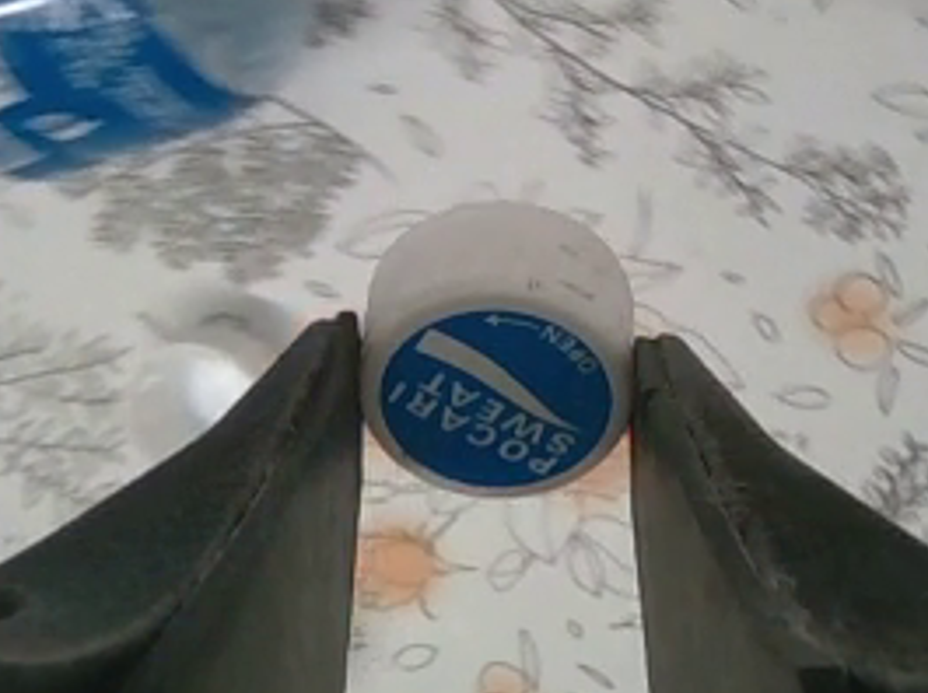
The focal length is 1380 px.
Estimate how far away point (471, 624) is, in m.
0.28
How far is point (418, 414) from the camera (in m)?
0.11
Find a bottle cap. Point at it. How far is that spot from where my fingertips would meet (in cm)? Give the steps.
Where the fingertips would meet: at (498, 357), depth ≈ 14.9 cm
Bottle cap: at (495, 358), depth ≈ 13.4 cm
Forward = object depth − fingertip depth = 13.4 − 14.9 = -1.5 cm
Right of the fingertips ≈ 0.0 cm
Down from the fingertips ≈ -0.2 cm
Distance = √(forward² + right² + down²) = √((-1.5)² + 0.0² + (-0.2)²) = 1.5 cm
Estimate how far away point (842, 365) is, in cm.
25.0
